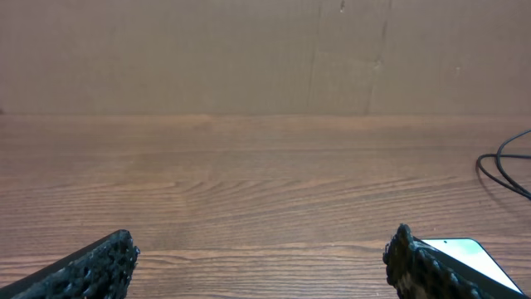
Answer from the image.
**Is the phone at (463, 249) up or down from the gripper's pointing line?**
down

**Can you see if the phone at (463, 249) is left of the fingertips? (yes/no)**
no

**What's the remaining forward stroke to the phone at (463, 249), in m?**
0.146 metres

